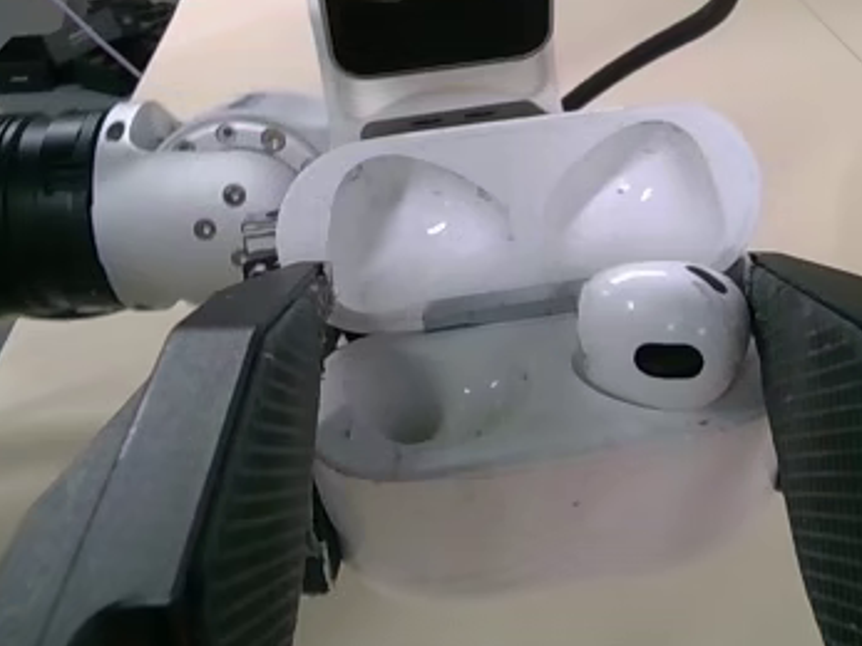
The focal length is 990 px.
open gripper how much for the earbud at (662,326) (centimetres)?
1.7 centimetres
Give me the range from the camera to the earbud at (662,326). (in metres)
0.101 metres
